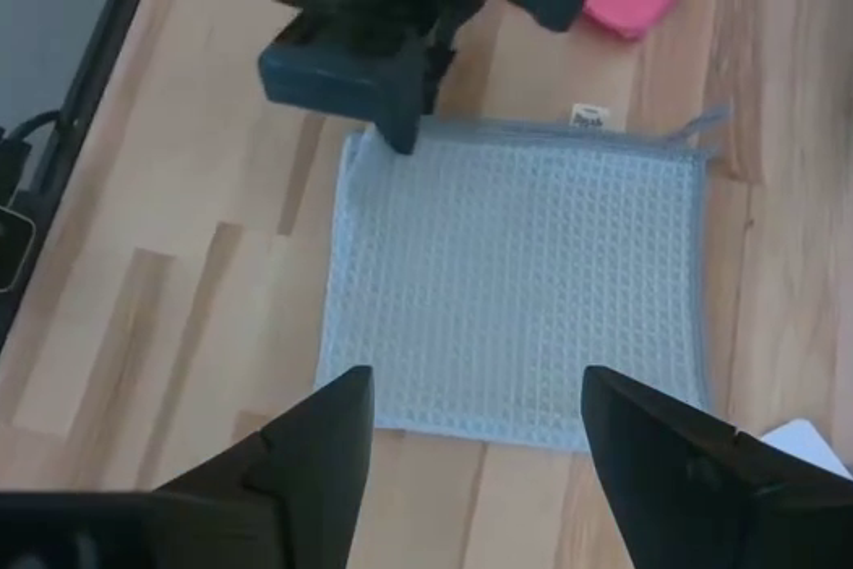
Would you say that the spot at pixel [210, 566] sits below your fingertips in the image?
Yes.

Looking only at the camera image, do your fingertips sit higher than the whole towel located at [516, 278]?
No.

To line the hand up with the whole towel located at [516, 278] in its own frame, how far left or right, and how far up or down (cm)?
To center the whole towel located at [516, 278] on the tool axis, the gripper moves 3.8 cm right and 3.9 cm down.

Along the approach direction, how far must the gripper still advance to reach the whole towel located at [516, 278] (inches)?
The whole towel located at [516, 278] is 7.3 in ahead.

